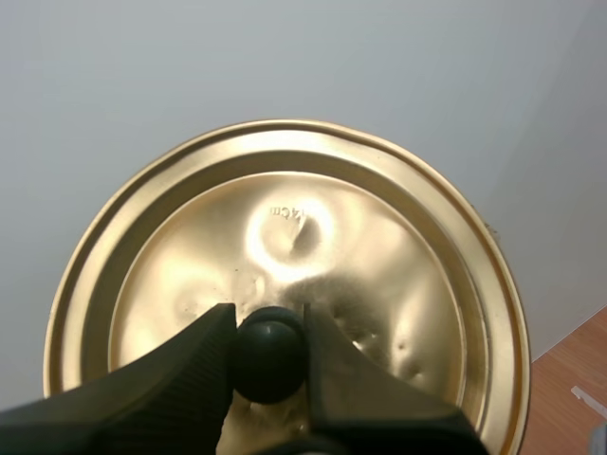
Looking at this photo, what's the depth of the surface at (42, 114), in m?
roughly 0.251 meters

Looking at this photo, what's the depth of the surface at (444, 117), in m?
roughly 0.343 meters

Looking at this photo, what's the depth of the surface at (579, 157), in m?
roughly 0.430 meters

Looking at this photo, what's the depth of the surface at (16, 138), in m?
roughly 0.252 meters

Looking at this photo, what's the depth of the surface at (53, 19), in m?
roughly 0.235 meters

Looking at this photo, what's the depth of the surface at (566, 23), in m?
roughly 0.356 meters

